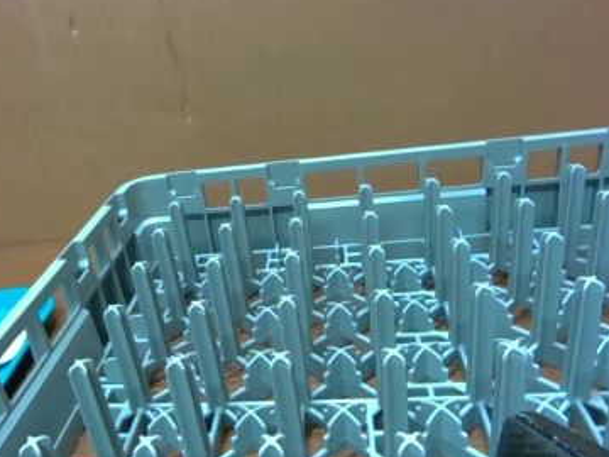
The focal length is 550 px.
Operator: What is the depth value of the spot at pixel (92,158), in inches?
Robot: In camera coordinates, the spot at pixel (92,158) has a depth of 23.6 in.
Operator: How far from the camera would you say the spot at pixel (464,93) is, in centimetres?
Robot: The camera sees the spot at pixel (464,93) at a depth of 57.0 cm.
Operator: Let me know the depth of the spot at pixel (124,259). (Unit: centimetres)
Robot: Relative to the camera, the spot at pixel (124,259) sits at a depth of 42.7 cm.
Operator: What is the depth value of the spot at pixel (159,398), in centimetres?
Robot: The depth of the spot at pixel (159,398) is 36.4 cm.
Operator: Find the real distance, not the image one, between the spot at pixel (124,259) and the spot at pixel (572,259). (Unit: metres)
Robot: distance from the spot at pixel (124,259) to the spot at pixel (572,259) is roughly 0.354 m
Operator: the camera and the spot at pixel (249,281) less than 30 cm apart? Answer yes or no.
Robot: No
